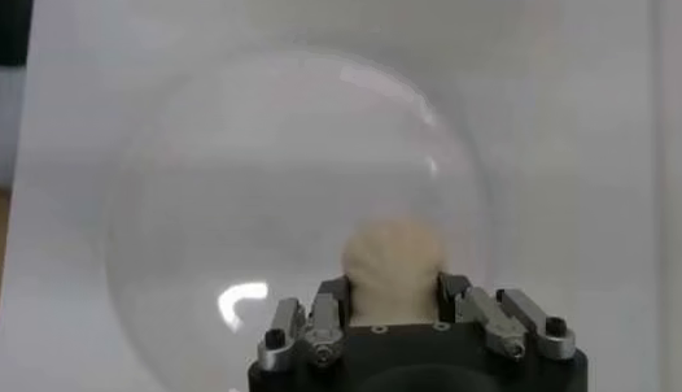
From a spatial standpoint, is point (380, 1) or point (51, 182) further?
point (380, 1)

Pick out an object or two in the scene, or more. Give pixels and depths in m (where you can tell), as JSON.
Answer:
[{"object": "plate", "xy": [215, 203], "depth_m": 0.372}, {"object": "baozi", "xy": [393, 257]}]

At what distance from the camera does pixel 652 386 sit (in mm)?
410

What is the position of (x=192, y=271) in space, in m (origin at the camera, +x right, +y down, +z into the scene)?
(-0.123, 0.063, 0.367)

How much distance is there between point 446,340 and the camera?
6.08 inches

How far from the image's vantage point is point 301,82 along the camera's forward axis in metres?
0.375

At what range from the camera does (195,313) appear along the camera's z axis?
36.5cm

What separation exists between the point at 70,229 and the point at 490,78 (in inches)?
15.74

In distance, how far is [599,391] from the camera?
40.4 centimetres

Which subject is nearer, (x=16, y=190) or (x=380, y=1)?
(x=16, y=190)

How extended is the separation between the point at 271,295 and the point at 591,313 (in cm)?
31.4

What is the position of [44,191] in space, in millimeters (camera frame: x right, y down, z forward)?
(-239, -4, 362)

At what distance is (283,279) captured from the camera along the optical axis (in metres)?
0.376

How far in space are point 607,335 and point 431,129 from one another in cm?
27.4

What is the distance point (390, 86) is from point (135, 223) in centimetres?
24.3

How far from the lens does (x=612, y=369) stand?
0.407 m

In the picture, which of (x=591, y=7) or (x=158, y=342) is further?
(x=591, y=7)

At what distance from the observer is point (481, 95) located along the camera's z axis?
0.413 meters
